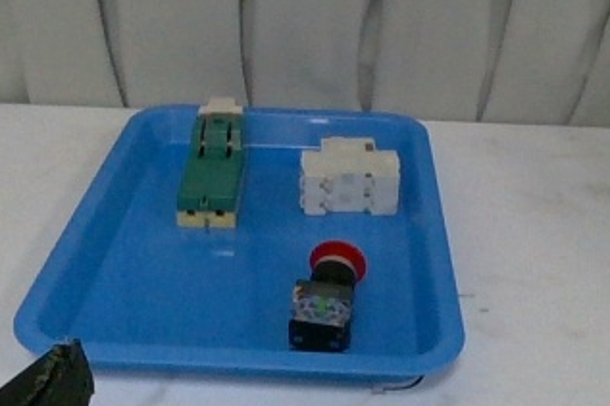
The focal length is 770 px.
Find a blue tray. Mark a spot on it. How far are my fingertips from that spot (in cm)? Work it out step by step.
Where the fingertips would meet: pixel (386, 351), depth ~ 10.2 cm
Blue tray: pixel (118, 278), depth ~ 52.7 cm
Forward = object depth - fingertip depth = 52.7 - 10.2 = 42.5 cm
Right of the fingertips ~ -14.7 cm
Down from the fingertips ~ 3.9 cm
Straight-line distance = sqrt(forward**2 + right**2 + down**2) = sqrt(42.5**2 + (-14.7)**2 + 3.9**2) = 45.1 cm
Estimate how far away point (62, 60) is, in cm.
71.2
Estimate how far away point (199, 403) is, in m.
0.434
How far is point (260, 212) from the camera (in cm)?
60.4
